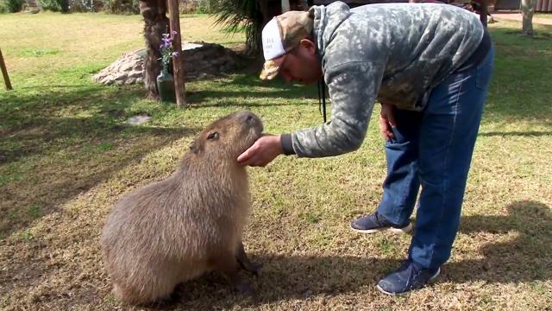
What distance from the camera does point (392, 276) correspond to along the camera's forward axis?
109 inches

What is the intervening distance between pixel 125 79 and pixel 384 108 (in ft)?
19.0

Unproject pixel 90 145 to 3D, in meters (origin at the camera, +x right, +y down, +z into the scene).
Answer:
(-2.05, -0.11, 5.11)

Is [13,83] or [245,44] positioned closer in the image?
[13,83]

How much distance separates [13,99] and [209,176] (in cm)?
562

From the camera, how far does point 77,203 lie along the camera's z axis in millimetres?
3840

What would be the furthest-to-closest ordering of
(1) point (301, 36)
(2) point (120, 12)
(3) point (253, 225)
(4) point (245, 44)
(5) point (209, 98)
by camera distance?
(2) point (120, 12), (4) point (245, 44), (5) point (209, 98), (3) point (253, 225), (1) point (301, 36)

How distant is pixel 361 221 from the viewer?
11.1ft

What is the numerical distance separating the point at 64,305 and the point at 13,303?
31cm

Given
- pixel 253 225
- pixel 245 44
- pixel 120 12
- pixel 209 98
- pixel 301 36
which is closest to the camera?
pixel 301 36

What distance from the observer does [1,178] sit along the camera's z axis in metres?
4.36

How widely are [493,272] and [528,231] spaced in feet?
2.03

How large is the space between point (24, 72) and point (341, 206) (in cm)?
756

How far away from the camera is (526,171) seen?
4148mm

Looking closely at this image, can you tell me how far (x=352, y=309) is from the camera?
262 cm

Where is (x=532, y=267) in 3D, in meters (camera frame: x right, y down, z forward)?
(1.61, 0.70, 2.90)

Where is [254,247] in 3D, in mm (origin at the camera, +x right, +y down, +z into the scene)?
(-147, 638, 3209)

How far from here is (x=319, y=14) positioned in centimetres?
217

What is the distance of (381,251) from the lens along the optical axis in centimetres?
312

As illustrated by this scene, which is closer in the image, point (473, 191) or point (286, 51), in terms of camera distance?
point (286, 51)

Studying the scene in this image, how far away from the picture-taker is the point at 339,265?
2994 mm

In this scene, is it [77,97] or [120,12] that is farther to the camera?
[120,12]

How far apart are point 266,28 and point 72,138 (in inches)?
156
